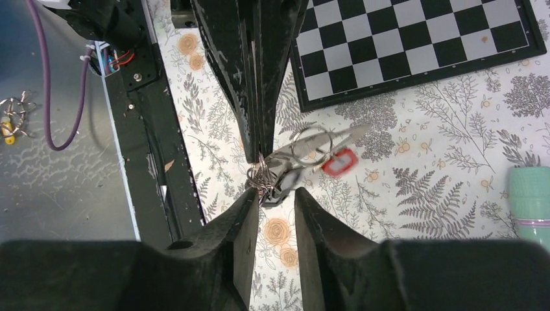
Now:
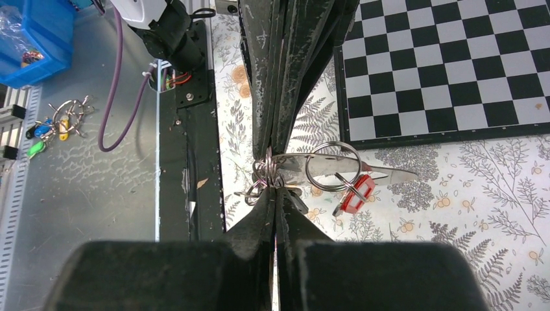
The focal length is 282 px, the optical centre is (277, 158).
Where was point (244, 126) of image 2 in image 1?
[200, 100]
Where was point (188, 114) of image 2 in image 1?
[140, 96]
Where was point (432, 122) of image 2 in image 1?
[386, 70]
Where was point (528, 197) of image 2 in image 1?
[478, 130]
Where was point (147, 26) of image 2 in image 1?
[67, 6]
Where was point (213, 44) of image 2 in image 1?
[151, 14]
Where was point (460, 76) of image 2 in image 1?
[409, 18]
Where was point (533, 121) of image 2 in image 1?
[480, 55]
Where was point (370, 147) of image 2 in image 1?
[329, 104]
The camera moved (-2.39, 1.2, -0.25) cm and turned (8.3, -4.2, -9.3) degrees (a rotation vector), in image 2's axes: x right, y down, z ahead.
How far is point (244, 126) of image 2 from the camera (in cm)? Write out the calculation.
Same point in image 1: (200, 100)
Lens distortion: small
Corrected for the turn = (200, 100) rotated by (-8.3, 4.2, 9.3) degrees = (230, 133)
Disparity in x = 230 - 244 = -14 px
Pixels from centre = 230 - 277 = -47 px
Depth = (focal length * move right - pixels from centre * move ahead) / disparity = (282 * (-2.39) - (-47) * (-0.25)) / (-14) = (-673.98 - 11.75) / (-14) = -685.73 / (-14) = 49.0 cm
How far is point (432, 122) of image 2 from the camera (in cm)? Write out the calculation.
Same point in image 1: (386, 70)
Lens distortion: small
Corrected for the turn = (386, 70) rotated by (-8.3, 4.2, 9.3) degrees = (416, 131)
Disparity in x = 416 - 432 = -16 px
Pixels from centre = 416 - 277 = 139 px
Depth = (focal length * move right - pixels from centre * move ahead) / disparity = (282 * (-2.39) - 139 * (-0.25)) / (-16) = (-673.98 - (-34.75)) / (-16) = -639.23 / (-16) = 40.0 cm
